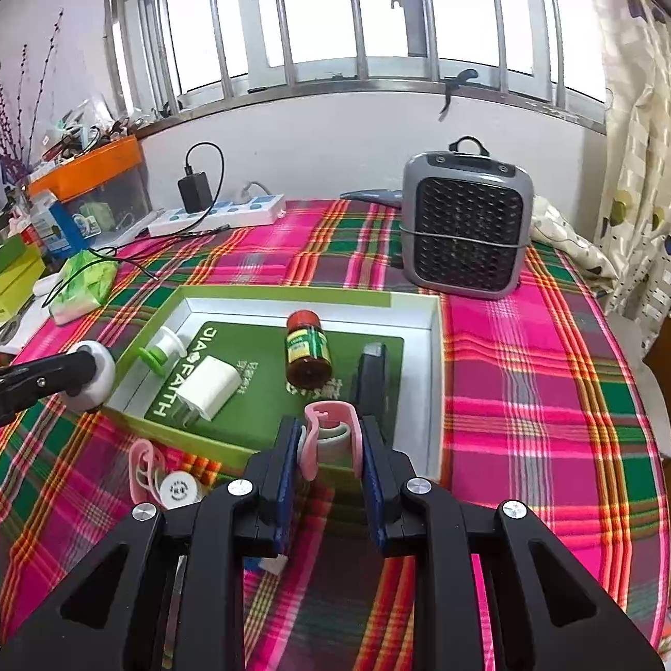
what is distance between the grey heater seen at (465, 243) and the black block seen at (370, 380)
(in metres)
0.150
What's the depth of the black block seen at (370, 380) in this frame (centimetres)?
19.1
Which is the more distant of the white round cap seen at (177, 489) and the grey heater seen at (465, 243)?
grey heater
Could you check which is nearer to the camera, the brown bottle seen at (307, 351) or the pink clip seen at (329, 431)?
pink clip
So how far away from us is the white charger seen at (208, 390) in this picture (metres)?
0.206
